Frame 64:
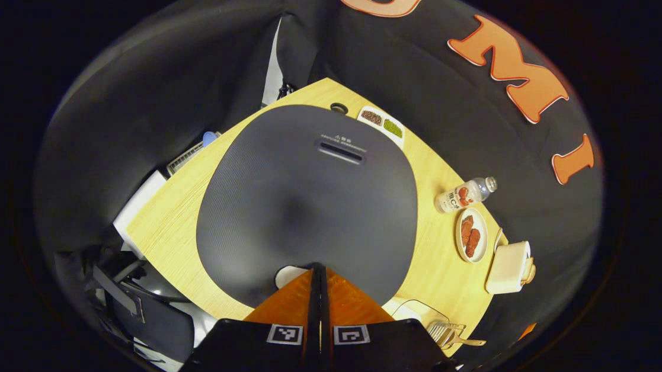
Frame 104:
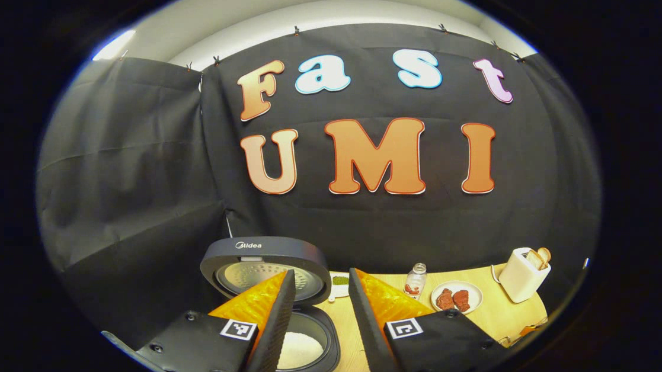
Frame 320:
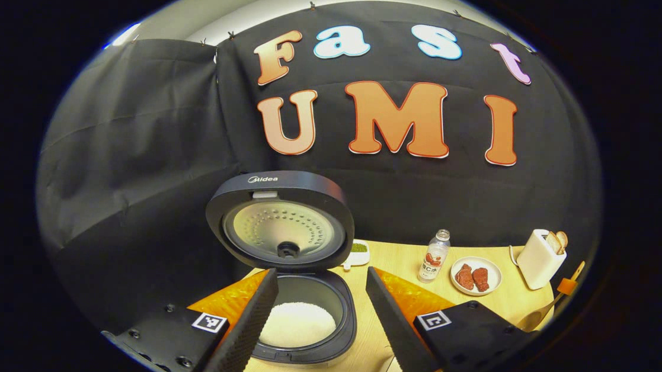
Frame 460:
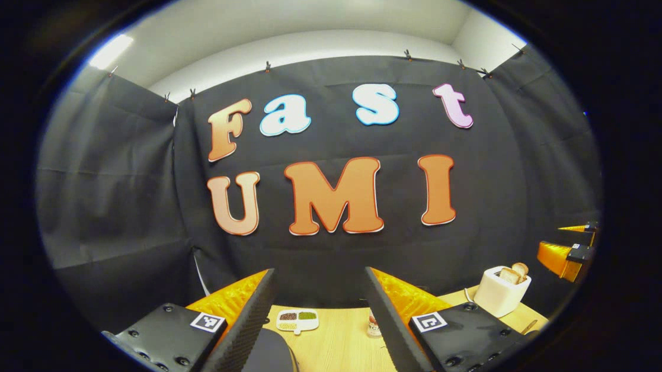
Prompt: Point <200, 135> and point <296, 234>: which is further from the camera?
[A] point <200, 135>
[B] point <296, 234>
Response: A

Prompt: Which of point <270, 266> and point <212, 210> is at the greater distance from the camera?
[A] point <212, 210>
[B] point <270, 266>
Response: A

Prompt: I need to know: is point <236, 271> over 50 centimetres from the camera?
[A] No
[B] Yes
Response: B

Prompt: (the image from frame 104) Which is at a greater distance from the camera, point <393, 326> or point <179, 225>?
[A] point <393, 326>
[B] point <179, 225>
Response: B

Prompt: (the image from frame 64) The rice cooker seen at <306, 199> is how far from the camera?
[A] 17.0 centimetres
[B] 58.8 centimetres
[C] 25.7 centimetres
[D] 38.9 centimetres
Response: A

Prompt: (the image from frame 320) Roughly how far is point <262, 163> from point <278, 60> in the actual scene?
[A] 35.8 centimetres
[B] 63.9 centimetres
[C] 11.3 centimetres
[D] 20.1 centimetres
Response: B

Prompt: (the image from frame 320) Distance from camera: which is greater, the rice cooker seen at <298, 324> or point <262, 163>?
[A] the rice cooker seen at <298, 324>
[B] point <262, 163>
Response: B

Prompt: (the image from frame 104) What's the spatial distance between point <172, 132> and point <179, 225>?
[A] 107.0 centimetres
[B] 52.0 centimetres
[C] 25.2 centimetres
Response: B

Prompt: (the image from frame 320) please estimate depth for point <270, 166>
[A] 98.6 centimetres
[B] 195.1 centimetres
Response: A

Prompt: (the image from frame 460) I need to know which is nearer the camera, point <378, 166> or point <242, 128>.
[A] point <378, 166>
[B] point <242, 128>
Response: A

